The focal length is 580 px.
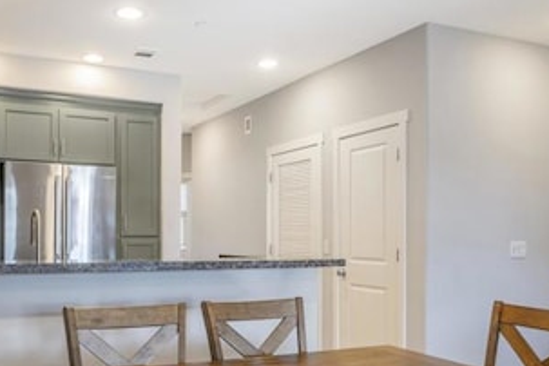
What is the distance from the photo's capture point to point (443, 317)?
386 cm

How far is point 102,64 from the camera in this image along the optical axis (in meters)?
4.81

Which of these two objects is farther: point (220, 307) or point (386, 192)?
point (386, 192)

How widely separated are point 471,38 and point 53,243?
340 cm

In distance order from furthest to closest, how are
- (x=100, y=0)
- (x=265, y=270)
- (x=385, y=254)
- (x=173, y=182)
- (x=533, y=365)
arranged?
(x=173, y=182) > (x=385, y=254) > (x=100, y=0) > (x=265, y=270) > (x=533, y=365)

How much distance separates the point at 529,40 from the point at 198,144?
420 cm

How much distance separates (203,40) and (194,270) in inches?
83.3

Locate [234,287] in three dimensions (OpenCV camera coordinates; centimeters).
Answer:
(-20, 53, 288)

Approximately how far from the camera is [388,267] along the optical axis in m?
4.20

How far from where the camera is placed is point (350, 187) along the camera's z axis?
4.68 m

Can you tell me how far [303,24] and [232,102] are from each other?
237cm

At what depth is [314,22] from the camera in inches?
157

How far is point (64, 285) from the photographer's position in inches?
98.5

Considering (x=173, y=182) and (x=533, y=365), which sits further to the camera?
(x=173, y=182)

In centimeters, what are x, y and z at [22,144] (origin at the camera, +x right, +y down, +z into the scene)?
(-201, -31, 452)

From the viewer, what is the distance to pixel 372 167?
14.6ft

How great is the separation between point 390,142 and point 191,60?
67.6 inches

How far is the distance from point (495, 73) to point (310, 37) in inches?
51.0

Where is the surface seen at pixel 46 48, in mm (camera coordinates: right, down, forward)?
(-1730, -1011, 4353)

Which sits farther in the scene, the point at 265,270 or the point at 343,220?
the point at 343,220

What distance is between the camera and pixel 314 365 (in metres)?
1.97

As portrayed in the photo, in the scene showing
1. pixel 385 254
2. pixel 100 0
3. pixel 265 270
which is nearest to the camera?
pixel 265 270

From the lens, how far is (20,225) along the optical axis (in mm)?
4379
